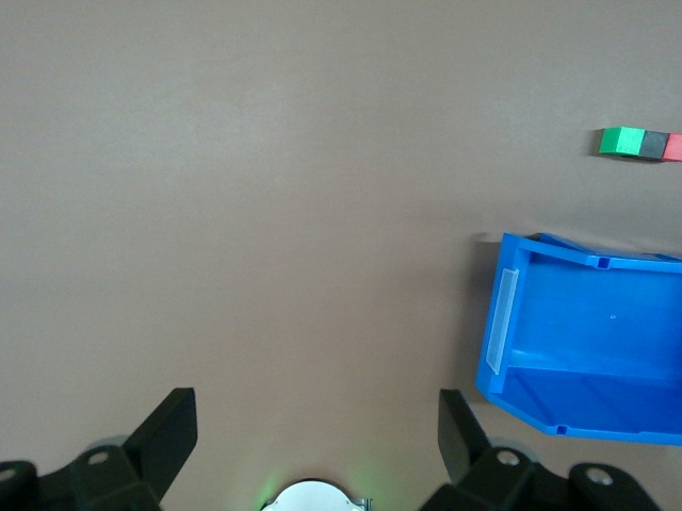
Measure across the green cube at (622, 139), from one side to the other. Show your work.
Physical span: about 3.7 cm
Edges: (621, 155), (623, 126)
Span in pixels = sqrt((623 - 621)^2 + (155 - 126)^2) = 29 px
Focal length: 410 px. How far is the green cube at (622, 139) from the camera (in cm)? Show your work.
Depth = focal length * physical span / span in pixels = 410 * 3.7 / 29 = 52.3 cm
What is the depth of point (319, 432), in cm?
70.4
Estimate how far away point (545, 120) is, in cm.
57.8
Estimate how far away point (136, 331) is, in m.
0.667
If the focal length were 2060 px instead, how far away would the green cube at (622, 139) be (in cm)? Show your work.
Depth = focal length * physical span / span in pixels = 2060 * 3.7 / 29 = 262.8 cm
